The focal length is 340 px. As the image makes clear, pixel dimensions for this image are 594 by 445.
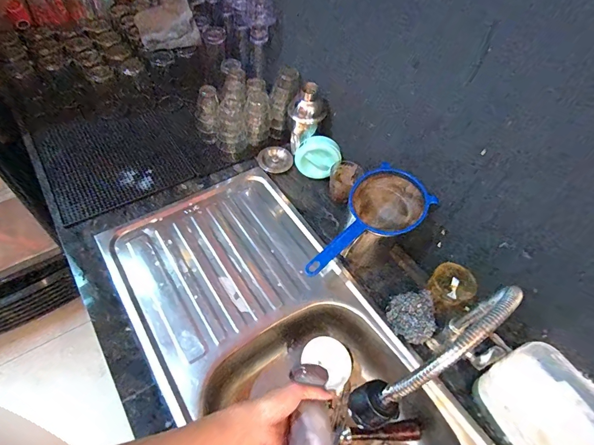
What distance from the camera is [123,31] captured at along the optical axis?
3.026 feet

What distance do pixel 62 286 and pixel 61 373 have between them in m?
0.410

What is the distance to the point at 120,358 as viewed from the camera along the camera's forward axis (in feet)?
1.821

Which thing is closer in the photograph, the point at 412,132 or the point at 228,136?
the point at 412,132

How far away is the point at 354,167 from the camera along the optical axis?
0.796 metres

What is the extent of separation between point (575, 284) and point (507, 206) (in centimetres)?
13.5

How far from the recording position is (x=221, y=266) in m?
0.671

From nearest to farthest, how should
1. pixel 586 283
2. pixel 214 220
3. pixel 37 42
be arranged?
1. pixel 586 283
2. pixel 214 220
3. pixel 37 42

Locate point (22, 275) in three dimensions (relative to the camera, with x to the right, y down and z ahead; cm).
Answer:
(-101.5, 19.7, 118.0)

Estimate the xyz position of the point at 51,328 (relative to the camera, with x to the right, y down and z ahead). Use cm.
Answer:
(-102.4, 44.4, 134.6)

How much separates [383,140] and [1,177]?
1113 mm

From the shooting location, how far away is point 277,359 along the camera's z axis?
694 mm

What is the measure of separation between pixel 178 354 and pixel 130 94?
2.285 ft

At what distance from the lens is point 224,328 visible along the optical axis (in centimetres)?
60.9

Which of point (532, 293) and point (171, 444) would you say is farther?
point (532, 293)

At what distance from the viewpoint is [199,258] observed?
2.219 feet

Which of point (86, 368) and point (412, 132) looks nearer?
point (412, 132)

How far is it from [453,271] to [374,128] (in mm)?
316

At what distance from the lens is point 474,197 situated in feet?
1.917

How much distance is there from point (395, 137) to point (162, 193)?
51.2cm

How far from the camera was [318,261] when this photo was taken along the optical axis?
60.1 cm

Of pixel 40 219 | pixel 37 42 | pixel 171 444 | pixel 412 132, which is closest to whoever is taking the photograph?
pixel 171 444

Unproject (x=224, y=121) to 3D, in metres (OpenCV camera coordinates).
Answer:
(-0.166, -0.232, 0.772)
